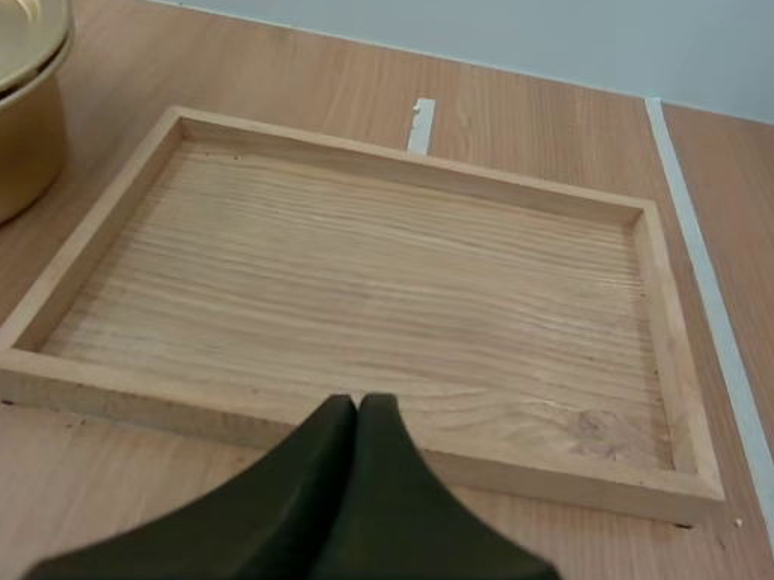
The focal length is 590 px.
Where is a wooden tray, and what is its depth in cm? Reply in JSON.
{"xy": [363, 265], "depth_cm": 26.9}
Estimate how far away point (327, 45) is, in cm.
41.1
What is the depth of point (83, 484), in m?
0.196
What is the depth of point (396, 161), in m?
0.302
